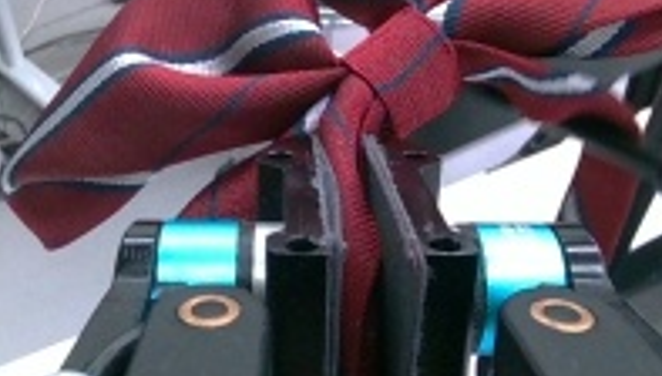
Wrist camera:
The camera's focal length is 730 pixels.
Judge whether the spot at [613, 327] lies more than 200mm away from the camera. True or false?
false
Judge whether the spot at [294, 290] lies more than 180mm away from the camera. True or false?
false
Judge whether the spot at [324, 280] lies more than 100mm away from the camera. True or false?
false
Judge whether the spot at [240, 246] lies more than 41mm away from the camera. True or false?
true
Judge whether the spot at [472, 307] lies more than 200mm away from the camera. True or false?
false
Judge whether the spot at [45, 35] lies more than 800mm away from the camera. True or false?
true
